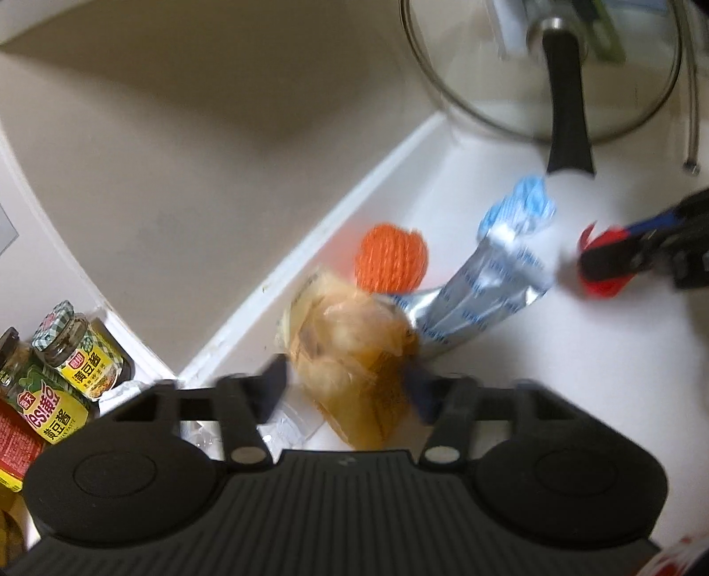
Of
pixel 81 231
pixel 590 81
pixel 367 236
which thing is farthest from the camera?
pixel 590 81

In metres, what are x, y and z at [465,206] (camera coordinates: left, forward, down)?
(-0.117, 0.304, -0.074)

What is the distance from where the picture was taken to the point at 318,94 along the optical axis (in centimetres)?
21.9

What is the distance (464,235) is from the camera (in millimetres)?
272

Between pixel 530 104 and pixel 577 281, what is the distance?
0.289 metres

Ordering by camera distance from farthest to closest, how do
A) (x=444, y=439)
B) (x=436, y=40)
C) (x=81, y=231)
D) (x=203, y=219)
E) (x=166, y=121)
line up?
(x=436, y=40), (x=203, y=219), (x=166, y=121), (x=81, y=231), (x=444, y=439)

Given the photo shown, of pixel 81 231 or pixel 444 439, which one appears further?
pixel 81 231

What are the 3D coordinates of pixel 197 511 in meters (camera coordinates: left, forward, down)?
(0.025, 0.042, 0.039)

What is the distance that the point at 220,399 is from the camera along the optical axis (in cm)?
8.5

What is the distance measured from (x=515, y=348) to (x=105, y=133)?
0.809 ft

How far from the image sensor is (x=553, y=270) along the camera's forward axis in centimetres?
20.7

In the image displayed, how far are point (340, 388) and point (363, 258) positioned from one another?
0.122 m

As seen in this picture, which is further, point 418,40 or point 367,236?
point 418,40

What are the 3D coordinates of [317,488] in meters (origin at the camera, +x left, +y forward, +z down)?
(0.005, 0.051, 0.037)

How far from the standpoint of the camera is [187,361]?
0.168 m

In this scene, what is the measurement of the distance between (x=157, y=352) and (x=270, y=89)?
172 millimetres

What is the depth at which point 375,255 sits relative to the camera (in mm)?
228

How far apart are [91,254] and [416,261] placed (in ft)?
0.659

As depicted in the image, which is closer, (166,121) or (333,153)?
(166,121)

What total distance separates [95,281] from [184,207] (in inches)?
2.39

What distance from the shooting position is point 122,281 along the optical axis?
0.134 m

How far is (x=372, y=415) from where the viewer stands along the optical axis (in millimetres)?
132

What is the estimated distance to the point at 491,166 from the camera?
0.351m
